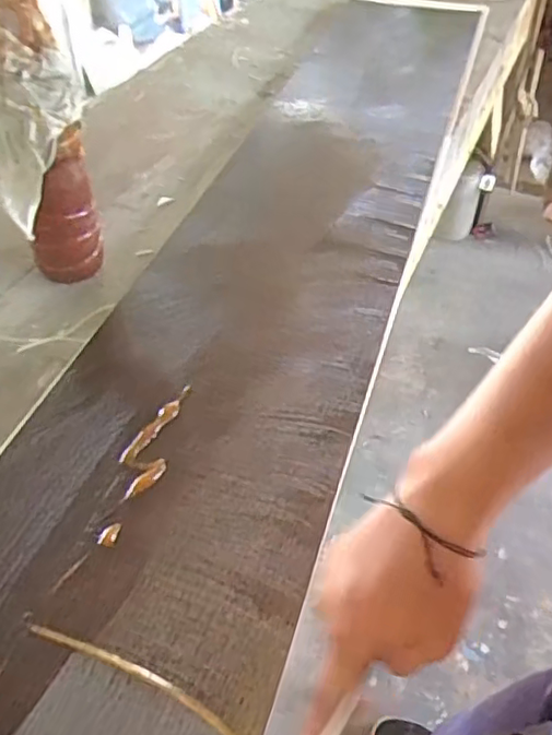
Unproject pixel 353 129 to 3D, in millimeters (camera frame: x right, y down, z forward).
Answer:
(125, -383, 1099)

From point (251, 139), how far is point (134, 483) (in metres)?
0.75

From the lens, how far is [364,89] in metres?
1.20

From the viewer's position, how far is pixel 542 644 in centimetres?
127.0

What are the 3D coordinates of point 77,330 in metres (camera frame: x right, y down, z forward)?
(-0.221, -0.041, 0.749)

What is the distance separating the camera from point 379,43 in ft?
4.47

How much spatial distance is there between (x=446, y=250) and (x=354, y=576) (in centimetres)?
196.8

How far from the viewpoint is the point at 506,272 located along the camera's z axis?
2102 millimetres

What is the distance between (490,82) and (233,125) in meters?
0.60

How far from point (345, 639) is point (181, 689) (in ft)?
0.56

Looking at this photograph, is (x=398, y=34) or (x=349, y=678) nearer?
(x=349, y=678)

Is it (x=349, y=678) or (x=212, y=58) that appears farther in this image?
(x=212, y=58)

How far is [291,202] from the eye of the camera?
108.5 cm

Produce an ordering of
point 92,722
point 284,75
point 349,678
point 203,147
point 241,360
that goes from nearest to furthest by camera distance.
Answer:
point 349,678, point 92,722, point 241,360, point 203,147, point 284,75

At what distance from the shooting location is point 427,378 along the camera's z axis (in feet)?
5.90

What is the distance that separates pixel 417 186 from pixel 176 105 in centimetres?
47.5

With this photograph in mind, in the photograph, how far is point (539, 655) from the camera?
1259 mm

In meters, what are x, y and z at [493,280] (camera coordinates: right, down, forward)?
(0.670, -0.268, 2.075)

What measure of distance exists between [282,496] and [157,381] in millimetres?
182

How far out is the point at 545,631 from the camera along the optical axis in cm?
128.8

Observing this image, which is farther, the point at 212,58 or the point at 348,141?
the point at 212,58

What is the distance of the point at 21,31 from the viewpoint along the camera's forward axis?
633mm

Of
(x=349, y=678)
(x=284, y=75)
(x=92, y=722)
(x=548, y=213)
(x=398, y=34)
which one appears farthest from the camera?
(x=548, y=213)
